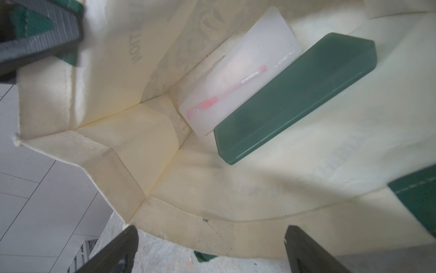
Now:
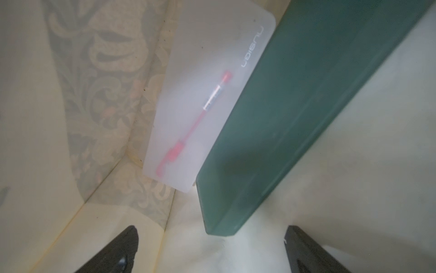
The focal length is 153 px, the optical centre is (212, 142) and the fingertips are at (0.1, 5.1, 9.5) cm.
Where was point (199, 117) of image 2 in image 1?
[236, 86]
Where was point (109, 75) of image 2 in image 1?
[201, 33]
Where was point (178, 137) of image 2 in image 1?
[216, 94]
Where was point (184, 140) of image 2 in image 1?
[218, 98]
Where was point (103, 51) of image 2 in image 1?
[208, 19]
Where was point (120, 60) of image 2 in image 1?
[211, 29]
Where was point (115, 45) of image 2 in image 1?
[215, 20]
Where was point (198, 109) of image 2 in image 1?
[238, 80]
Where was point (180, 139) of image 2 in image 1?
[216, 96]
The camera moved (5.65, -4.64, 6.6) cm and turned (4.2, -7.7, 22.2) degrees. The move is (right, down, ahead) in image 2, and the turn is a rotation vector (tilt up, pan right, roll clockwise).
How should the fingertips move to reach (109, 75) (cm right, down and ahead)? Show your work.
Match in image 1: (201, 33)
Lens distortion: small
With the camera's turn undone = (201, 33) rotated by (-4.2, 7.7, -22.2) degrees = (185, 58)
Parallax in x = 185 - 109 = 76 px
Pixels from centre = 185 - 212 = -27 px
Depth = (focal length · move right - pixels from centre · move ahead) / parallax = (153 · 5.65 - (-27) · 6.6) / 76 = (864.45 - (-178.2)) / 76 = 1042.65 / 76 = 13.7 cm
Right of the camera ≈ -9.2 cm
Down from the camera ≈ -5.6 cm
From the fingertips = (right, down, depth) - fingertips = (-9.2, -5.6, 13.7) - (0.1, 5.1, 9.5) = (-9.3, -10.7, 4.2) cm
Would closing now pinch that exact spot? no
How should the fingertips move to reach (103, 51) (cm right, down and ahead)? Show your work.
Match in image 1: (208, 19)
Lens distortion: small
With the camera's turn undone = (208, 19) rotated by (-4.2, 7.7, -22.2) degrees = (187, 44)
Parallax in x = 187 - 103 = 84 px
Pixels from centre = 187 - 212 = -25 px
Depth = (focal length · move right - pixels from centre · move ahead) / parallax = (153 · 5.65 - (-25) · 6.6) / 84 = (864.45 - (-165)) / 84 = 1029.45 / 84 = 12.3 cm
Right of the camera ≈ -8.8 cm
Down from the camera ≈ -6.9 cm
From the fingertips = (right, down, depth) - fingertips = (-8.8, -6.9, 12.3) - (0.1, 5.1, 9.5) = (-8.9, -12.0, 2.8) cm
Would closing now pinch that exact spot? no
